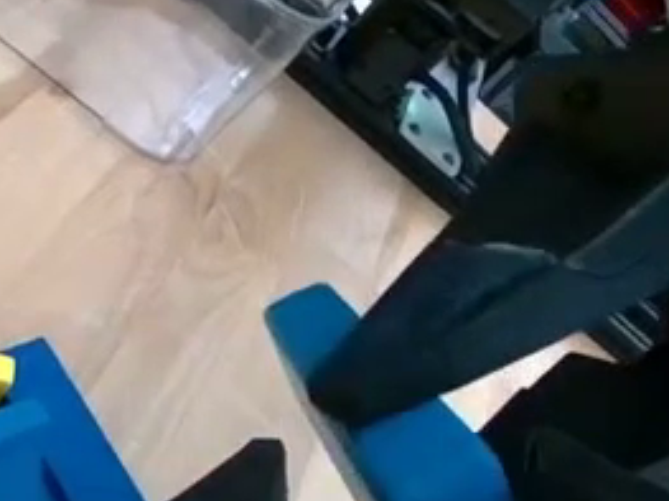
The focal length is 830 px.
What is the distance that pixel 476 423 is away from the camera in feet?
1.410

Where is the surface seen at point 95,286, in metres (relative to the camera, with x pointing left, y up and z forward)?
(0.096, -0.015, 0.329)

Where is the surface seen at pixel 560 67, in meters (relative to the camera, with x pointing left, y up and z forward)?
(-0.039, 0.031, 0.144)

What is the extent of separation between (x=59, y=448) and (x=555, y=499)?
7.90 inches

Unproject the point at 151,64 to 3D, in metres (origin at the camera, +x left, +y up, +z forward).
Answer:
(0.096, 0.096, 0.442)

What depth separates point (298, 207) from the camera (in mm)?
452

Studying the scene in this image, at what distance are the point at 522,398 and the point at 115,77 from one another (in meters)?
0.315

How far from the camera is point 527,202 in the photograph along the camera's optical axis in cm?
13.5

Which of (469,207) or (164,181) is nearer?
(469,207)

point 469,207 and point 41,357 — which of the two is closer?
point 469,207

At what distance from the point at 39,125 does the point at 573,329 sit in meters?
0.302

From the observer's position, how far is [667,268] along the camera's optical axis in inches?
4.72

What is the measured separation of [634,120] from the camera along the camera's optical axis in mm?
134

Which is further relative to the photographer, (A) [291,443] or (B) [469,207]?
(A) [291,443]

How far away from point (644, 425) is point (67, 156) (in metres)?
0.287

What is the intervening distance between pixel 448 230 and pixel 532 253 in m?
0.019

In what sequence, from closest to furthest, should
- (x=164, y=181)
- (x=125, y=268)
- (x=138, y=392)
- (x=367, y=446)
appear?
(x=367, y=446), (x=138, y=392), (x=125, y=268), (x=164, y=181)

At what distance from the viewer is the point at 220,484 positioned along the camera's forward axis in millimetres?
85

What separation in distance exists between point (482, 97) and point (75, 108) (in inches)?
12.87

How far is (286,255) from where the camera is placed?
0.421m

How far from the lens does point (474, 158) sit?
56.5 cm

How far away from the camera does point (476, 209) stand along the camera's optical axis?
136 millimetres

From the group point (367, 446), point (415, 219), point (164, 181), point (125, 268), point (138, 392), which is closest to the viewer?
point (367, 446)
